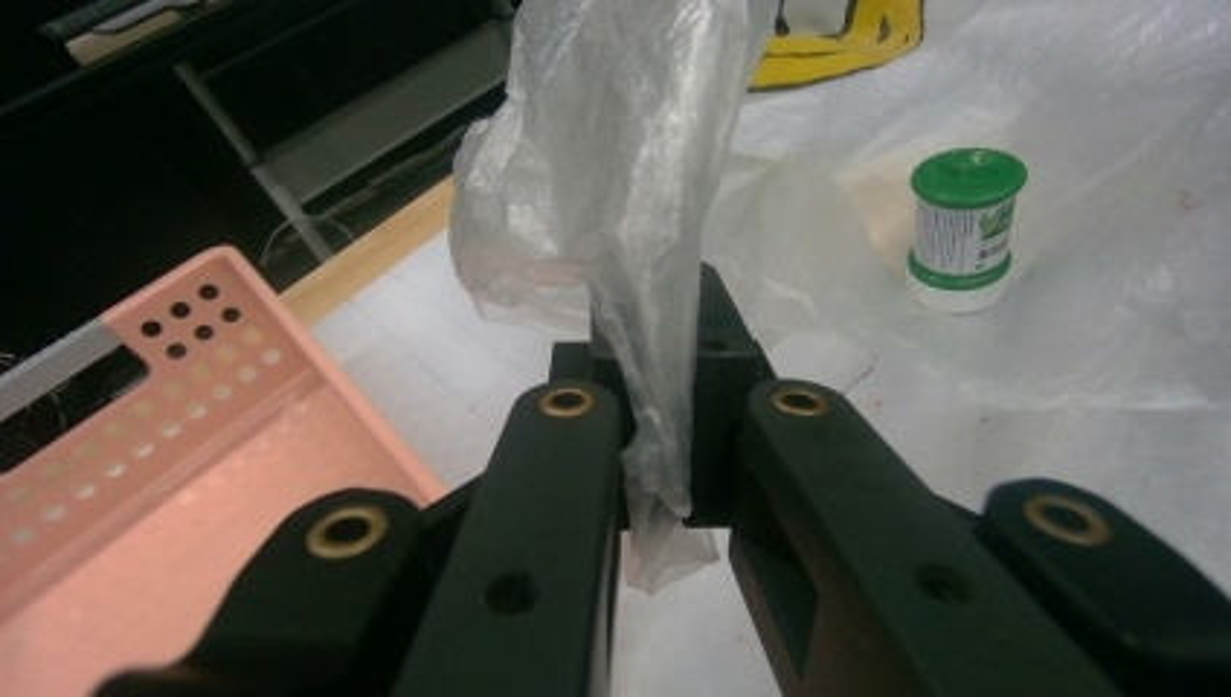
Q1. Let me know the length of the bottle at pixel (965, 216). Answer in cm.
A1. 6.4

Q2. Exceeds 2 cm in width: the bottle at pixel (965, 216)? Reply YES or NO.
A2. YES.

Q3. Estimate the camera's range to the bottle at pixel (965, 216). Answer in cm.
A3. 23.9

